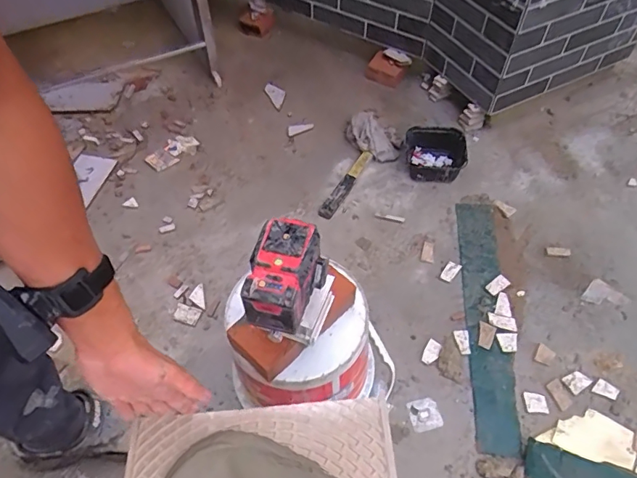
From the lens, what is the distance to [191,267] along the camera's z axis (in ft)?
3.962

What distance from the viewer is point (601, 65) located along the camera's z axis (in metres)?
2.363

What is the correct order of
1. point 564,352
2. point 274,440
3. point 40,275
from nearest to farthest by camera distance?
point 40,275, point 274,440, point 564,352

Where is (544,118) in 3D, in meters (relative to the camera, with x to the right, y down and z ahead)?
(0.996, -0.532, 2.174)

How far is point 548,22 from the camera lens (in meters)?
2.079

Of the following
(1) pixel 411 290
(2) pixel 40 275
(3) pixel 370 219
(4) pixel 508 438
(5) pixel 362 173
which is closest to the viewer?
(2) pixel 40 275

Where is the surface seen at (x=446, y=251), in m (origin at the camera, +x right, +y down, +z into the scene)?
(0.339, 0.034, 1.306)

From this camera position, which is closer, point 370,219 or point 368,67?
point 370,219

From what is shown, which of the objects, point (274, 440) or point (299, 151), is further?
point (299, 151)

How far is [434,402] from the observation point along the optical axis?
3.311 ft

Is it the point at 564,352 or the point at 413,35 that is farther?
the point at 413,35

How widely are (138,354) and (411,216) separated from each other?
3.430 ft

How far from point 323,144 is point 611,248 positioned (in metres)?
0.885

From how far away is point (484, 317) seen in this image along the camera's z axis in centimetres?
116.5

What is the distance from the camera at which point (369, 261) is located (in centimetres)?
126.3

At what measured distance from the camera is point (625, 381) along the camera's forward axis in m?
1.034

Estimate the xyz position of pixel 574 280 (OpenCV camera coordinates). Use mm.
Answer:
(649, 106, 1252)

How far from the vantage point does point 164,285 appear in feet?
3.866

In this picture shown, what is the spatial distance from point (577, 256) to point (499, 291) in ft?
0.919

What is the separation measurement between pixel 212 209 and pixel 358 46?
1094 millimetres

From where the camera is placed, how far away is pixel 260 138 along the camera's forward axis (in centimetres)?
158.9

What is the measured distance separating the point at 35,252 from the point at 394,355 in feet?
2.723

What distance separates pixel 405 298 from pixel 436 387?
236mm
